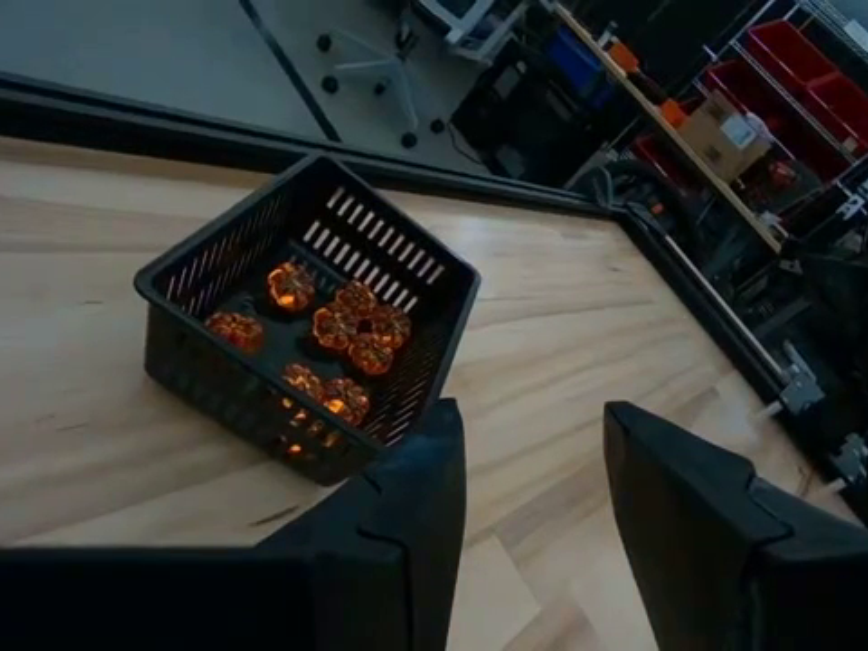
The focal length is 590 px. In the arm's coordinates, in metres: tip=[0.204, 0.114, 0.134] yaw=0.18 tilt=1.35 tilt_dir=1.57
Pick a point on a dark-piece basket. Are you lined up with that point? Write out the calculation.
Dark-piece basket: pixel (313, 219)
Spot straight below the gripper: below the picture
Gap right in the picture ≈ -0.046 m
Gap up in the picture ≈ 0.222 m
Picture right, in the arm's axes = (cos(yaw), sin(yaw)) = (cos(0.18), sin(0.18)) = (0.984, 0.179)
Picture up, in the arm's axes = (-sin(yaw), cos(yaw)) = (-0.179, 0.984)
Move = gap right · picture right + gap up · picture up = -0.046 · (0.984, 0.179) + 0.222 · (-0.179, 0.984) = (-0.085, 0.210) m
New position = tip + move = (0.204, 0.114) + (-0.085, 0.210) = (0.119, 0.324) m
Length of the move = √((-0.085)² + 0.210²) = 0.227 m
Lined up (within 0.02 m)? 0.227 ≥ 0.02, so no
